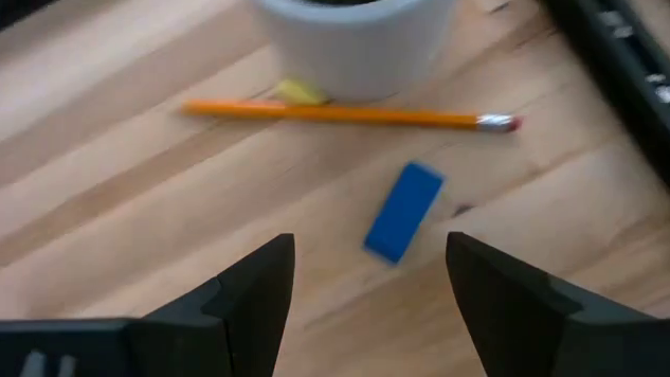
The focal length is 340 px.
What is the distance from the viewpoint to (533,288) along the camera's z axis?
0.223 ft

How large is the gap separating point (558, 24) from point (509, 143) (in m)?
0.06

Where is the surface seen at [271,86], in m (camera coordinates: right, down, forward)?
(-0.034, -0.055, 0.185)

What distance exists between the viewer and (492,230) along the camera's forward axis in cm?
16.1

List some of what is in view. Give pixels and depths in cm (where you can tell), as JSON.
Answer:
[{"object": "blue eraser", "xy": [404, 212], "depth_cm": 16.7}, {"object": "white pot", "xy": [357, 39]}, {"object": "orange pencil", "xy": [346, 113], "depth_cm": 17.4}]

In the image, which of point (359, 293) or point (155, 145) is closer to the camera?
point (359, 293)

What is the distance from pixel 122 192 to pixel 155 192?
2.0 cm

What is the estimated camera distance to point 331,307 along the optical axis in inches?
6.65

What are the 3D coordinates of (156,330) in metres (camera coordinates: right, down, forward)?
(-0.021, 0.016, 0.040)

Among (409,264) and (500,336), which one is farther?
(409,264)

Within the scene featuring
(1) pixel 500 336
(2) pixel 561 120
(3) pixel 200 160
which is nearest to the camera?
(1) pixel 500 336

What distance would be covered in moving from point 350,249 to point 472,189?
66mm

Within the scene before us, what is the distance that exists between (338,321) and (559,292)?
11.9cm

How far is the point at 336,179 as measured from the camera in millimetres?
175

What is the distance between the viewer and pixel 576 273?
15.3cm

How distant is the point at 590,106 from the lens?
0.521 ft

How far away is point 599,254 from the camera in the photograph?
0.15 meters

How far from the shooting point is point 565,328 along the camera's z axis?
5.7cm
